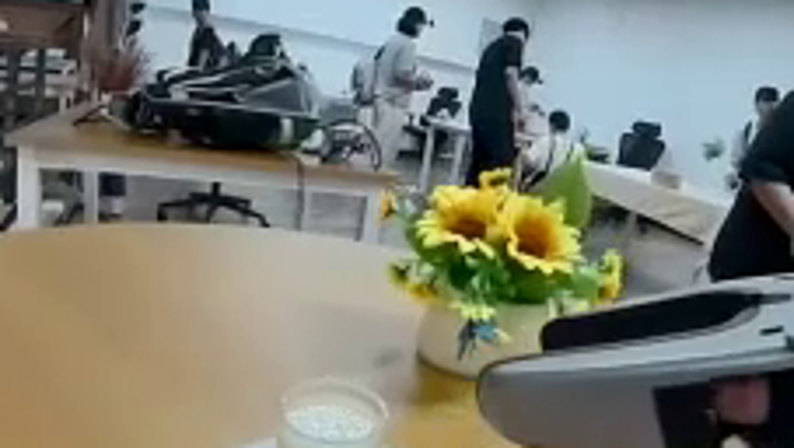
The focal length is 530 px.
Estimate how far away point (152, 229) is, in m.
0.677
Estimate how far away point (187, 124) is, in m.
1.250
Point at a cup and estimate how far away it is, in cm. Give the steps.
Pixel: (330, 418)
Opposite edges: (278, 442), (383, 442)
Apparent span = 383 - 278 = 105 px
Actual span ≈ 5.2 cm
Depth = focal length · actual span / apparent span = 530 · 5.2 / 105 = 26.2 cm
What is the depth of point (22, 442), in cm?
26.2
